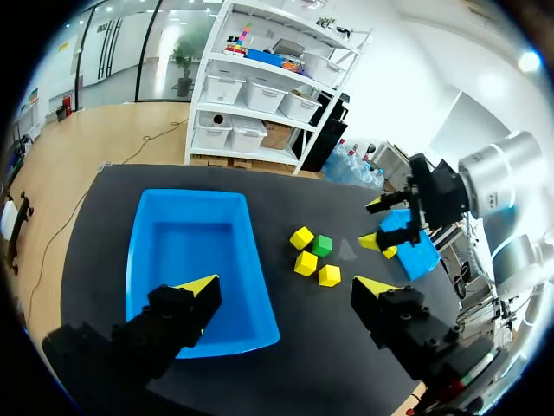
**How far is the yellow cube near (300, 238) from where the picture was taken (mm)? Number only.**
342

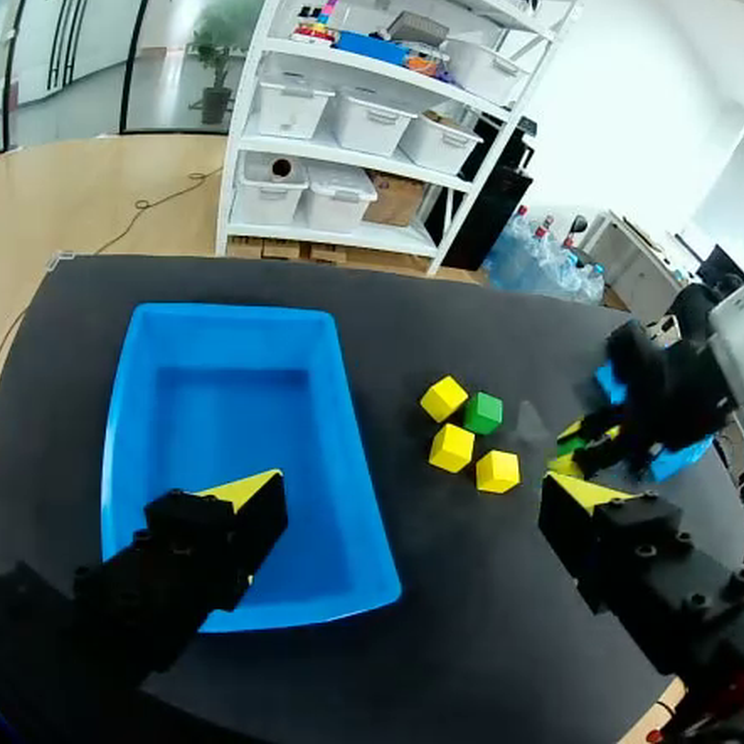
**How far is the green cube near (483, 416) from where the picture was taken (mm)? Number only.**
346

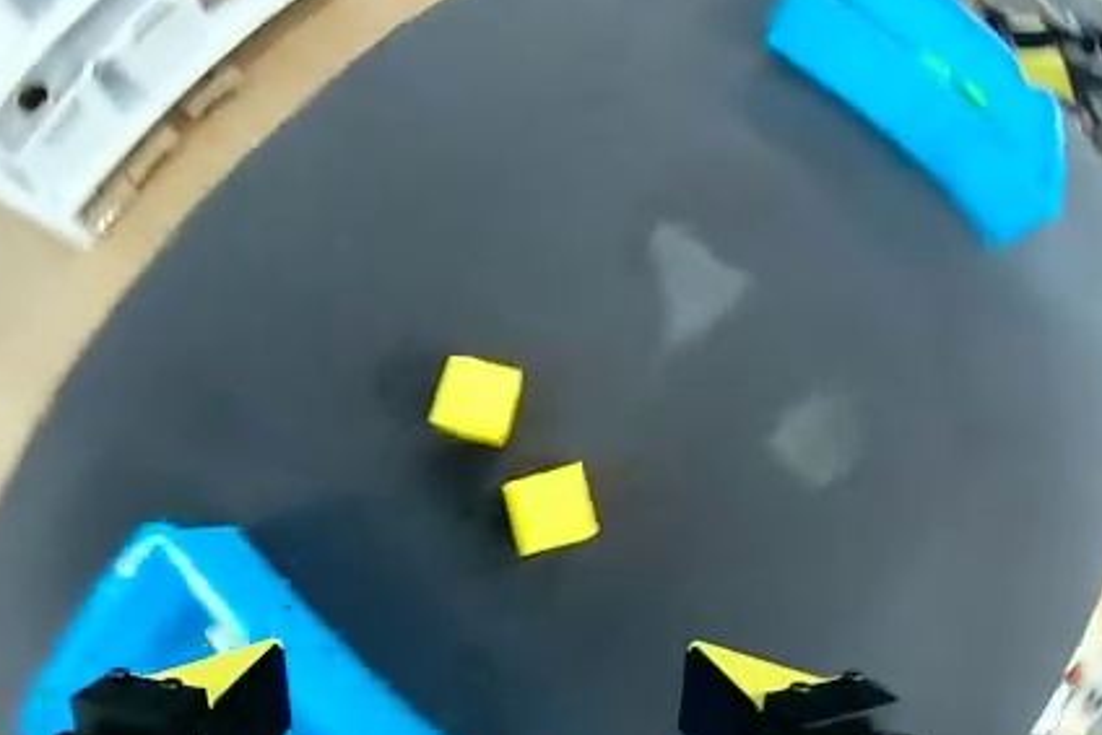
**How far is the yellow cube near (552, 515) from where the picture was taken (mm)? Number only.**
220

